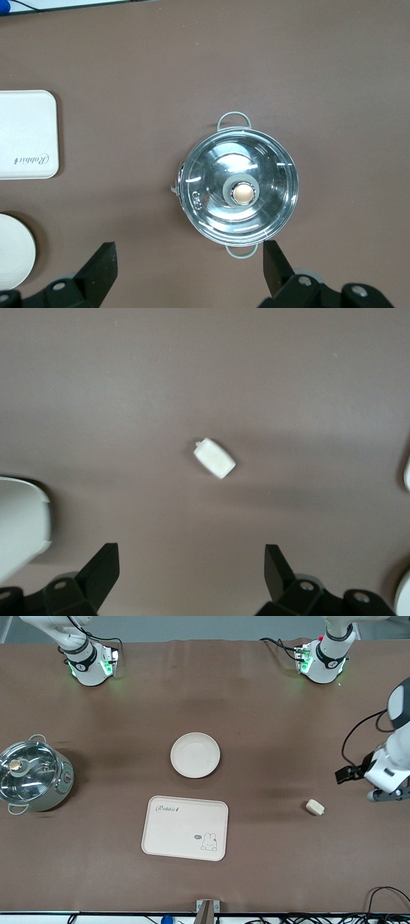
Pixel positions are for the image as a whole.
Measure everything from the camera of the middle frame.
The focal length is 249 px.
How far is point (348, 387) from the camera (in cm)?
39.7
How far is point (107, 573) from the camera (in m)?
0.135
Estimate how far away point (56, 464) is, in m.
0.411
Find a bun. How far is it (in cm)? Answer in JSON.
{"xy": [214, 458], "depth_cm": 38.0}
